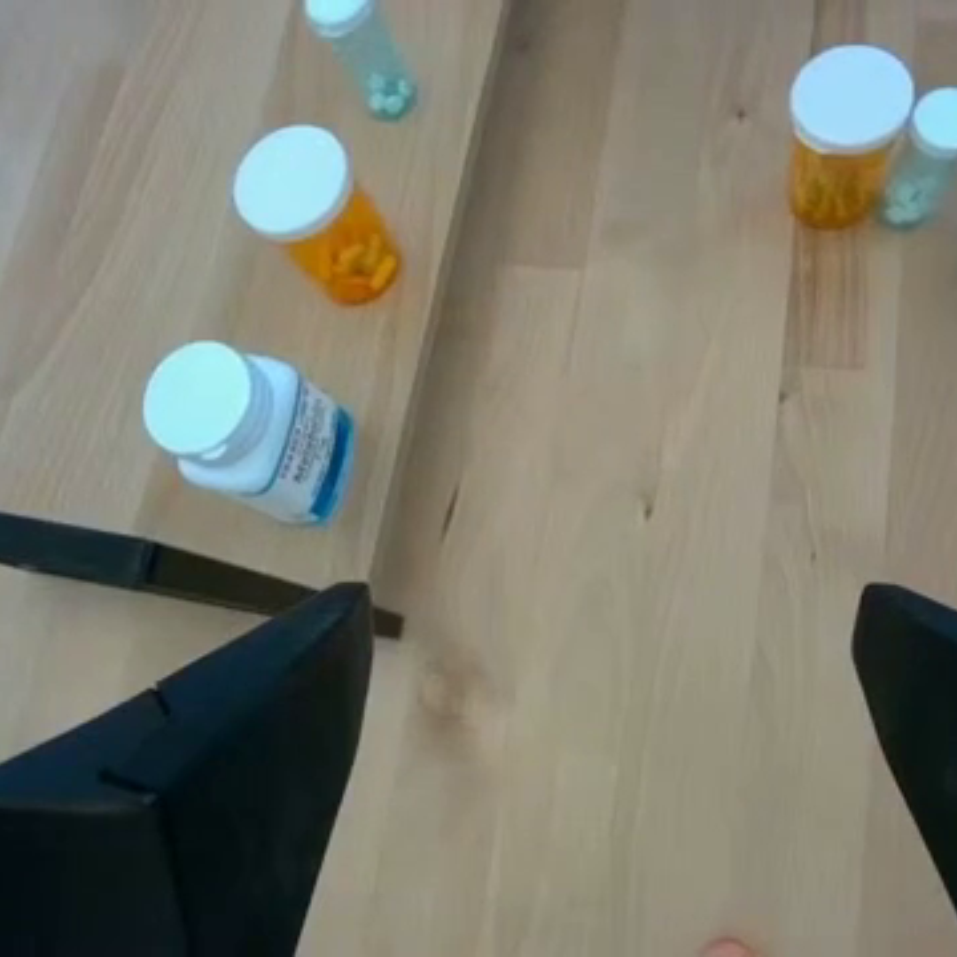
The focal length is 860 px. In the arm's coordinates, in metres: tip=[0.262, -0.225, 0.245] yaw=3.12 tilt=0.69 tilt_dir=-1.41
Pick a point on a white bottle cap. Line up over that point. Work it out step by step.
White bottle cap: pixel (851, 94)
Where the gripper would land: (654, 735)
Gap right in the image ≈ 0.090 m
Gap up in the image ≈ 0.232 m
Image right, in the arm's axes = (cos(yaw), sin(yaw)) = (cos(3.12), sin(3.12)) = (-1.000, 0.022)
Image up, in the arm's axes = (-sin(yaw), cos(yaw)) = (-0.022, -1.000)
Move = gap right × image right + gap up × image up = 0.090 × (-1.000, 0.022) + 0.232 × (-0.022, -1.000) = (-0.095, -0.230) m
New position = tip + move = (0.262, -0.225) + (-0.095, -0.230) = (0.167, -0.455) m
Distance to move = √((-0.095)² + (-0.230)²) = 0.249 m
Lined up already (within 0.02 m)? 0.249 ≥ 0.02, so no
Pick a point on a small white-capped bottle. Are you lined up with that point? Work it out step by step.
Small white-capped bottle: pixel (953, 118)
Where the gripper would land: (654, 735)
Gap right in the image ≈ 0.125 m
Gap up in the image ≈ 0.218 m
Image right, in the arm's axes = (cos(yaw), sin(yaw)) = (cos(3.12), sin(3.12)) = (-1.000, 0.022)
Image up, in the arm's axes = (-sin(yaw), cos(yaw)) = (-0.022, -1.000)
Move = gap right × image right + gap up × image up = 0.125 × (-1.000, 0.022) + 0.218 × (-0.022, -1.000) = (-0.130, -0.215) m
New position = tip + move = (0.262, -0.225) + (-0.130, -0.215) = (0.132, -0.440) m
Distance to move = √((-0.130)² + (-0.215)²) = 0.251 m
Lined up (within 0.02 m)? 0.251 ≥ 0.02, so no
